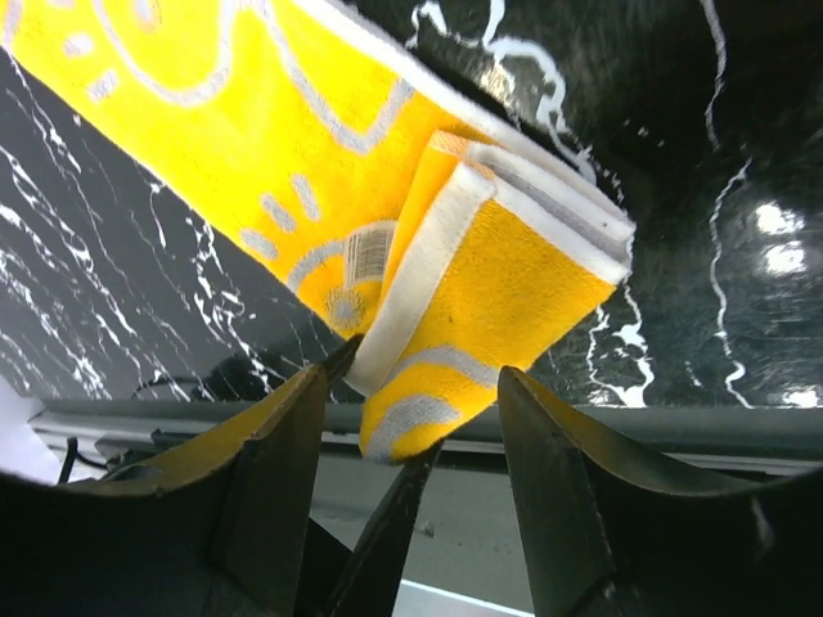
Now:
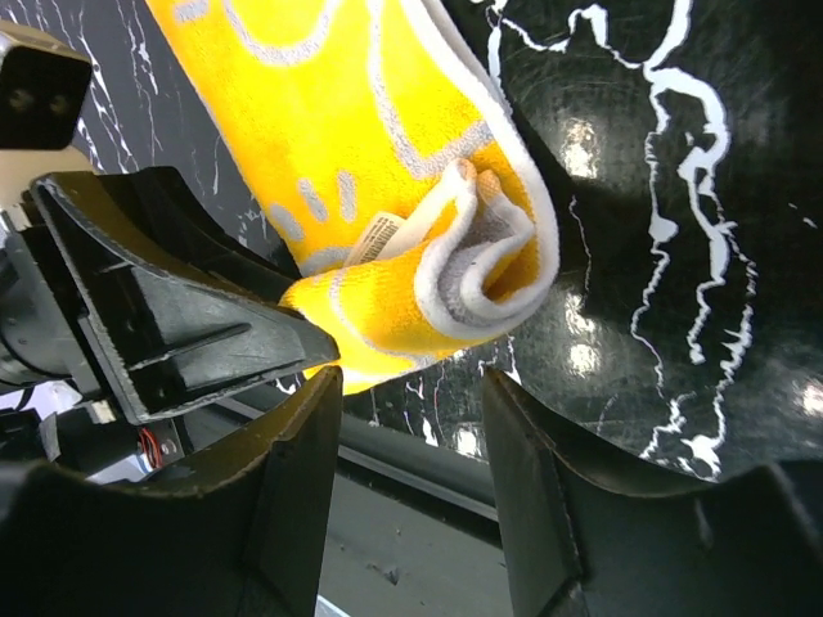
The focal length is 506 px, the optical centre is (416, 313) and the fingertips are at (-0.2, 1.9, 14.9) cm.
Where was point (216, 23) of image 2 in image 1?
[130, 89]
